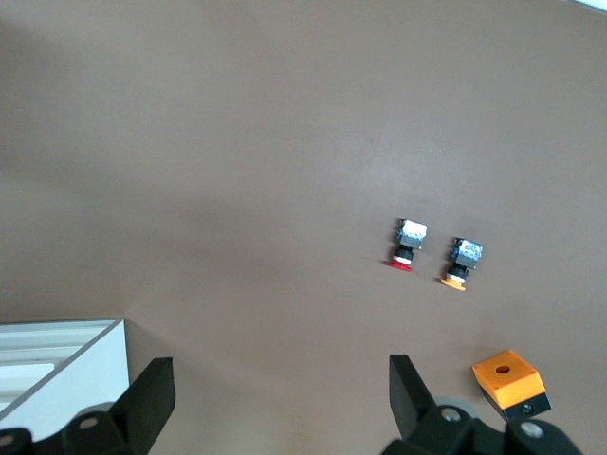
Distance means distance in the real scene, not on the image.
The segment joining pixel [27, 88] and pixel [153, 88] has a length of seven inches.
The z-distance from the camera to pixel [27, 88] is twenty-one inches.
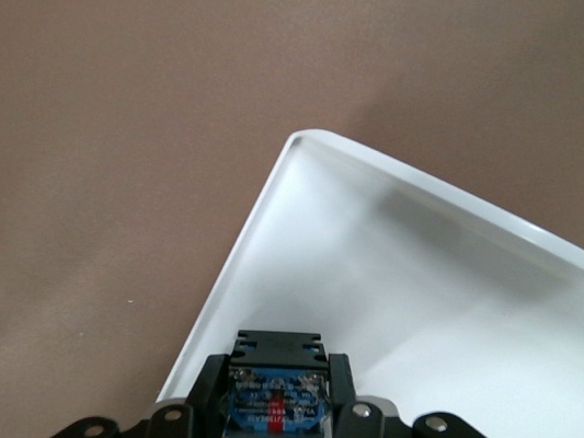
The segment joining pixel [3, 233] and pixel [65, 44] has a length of four inches.
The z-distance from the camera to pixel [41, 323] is ten inches.
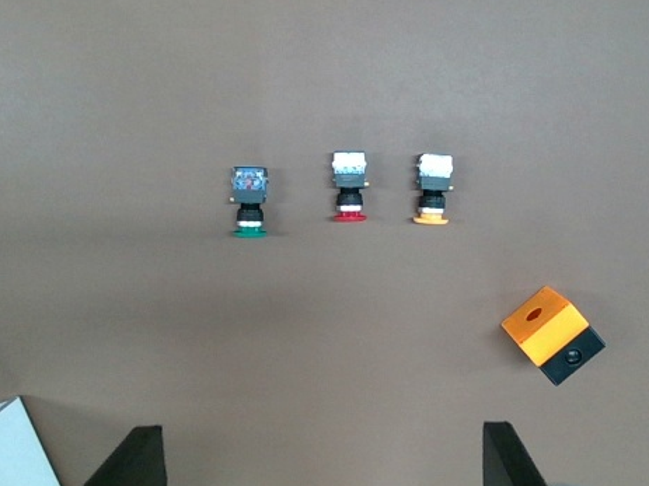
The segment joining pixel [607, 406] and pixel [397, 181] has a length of fifteen inches.
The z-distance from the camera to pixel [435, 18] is twenty-three inches.
